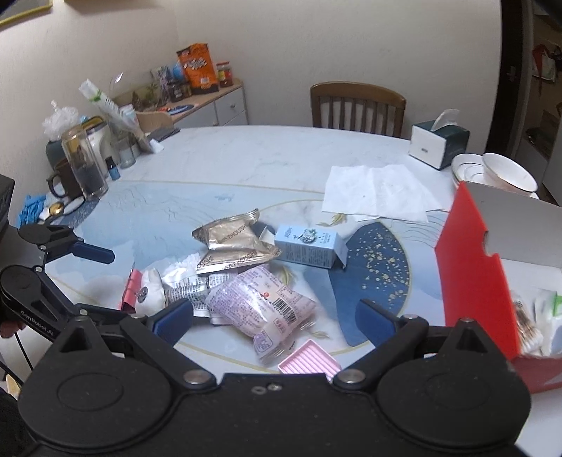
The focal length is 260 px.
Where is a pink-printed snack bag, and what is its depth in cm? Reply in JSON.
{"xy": [260, 306], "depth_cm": 22.9}
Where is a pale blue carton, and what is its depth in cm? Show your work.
Pixel: (309, 246)
Edges: (274, 240), (347, 252)
Apparent size = √((347 − 274)² + (252 − 240)²) = 74 px
Real size ≈ 8.8 cm
Distance from the camera = focal length × real size ÷ apparent size = 260 × 8.8 ÷ 74 = 30.9 cm
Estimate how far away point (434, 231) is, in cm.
33.6
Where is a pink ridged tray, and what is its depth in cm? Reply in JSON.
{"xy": [309, 362], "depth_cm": 22.3}
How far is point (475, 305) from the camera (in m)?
0.176
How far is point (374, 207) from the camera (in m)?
0.381
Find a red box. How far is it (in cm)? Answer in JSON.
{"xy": [474, 277], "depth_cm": 18.8}
